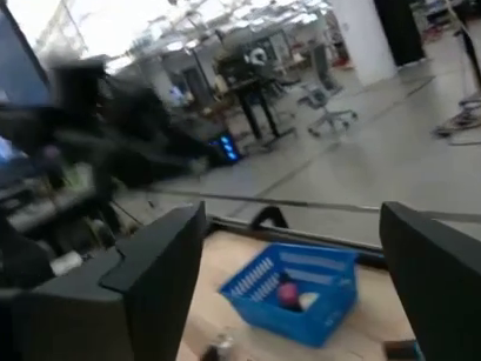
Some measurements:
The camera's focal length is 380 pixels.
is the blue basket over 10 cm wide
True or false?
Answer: true
